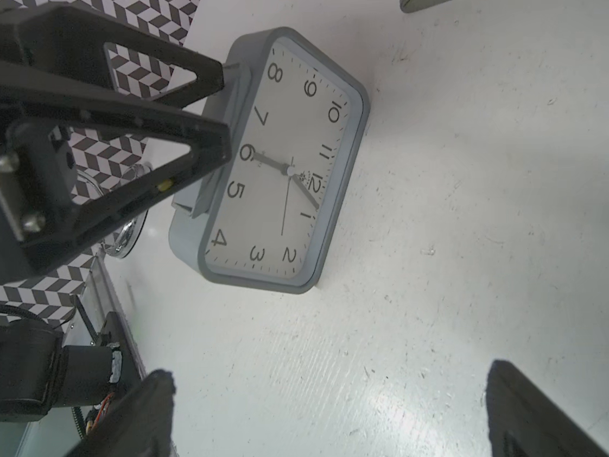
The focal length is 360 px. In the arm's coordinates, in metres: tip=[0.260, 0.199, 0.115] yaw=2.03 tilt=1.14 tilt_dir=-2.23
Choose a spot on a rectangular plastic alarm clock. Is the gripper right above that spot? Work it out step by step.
Rectangular plastic alarm clock: pixel (284, 161)
Spot straight below the gripper: (480, 390)
Error right in the picture ≈ -0.072 m
Error up in the picture ≈ 0.116 m
Picture right, in the arm's axes = (cos(yaw), sin(yaw)) = (cos(2.03), sin(2.03)) = (-0.443, 0.896)
Picture up, in the arm's axes = (-sin(yaw), cos(yaw)) = (-0.896, -0.443)
Move = error right × picture right + error up × picture up = -0.072 × (-0.443, 0.896) + 0.116 × (-0.896, -0.443) = (-0.072, -0.116) m
New position = tip + move = (0.260, 0.199) + (-0.072, -0.116) = (0.188, 0.083) m
Distance to move = √((-0.072)² + (-0.116)²) = 0.137 m
Lined up (within 0.02 m)? 0.137 ≥ 0.02, so no
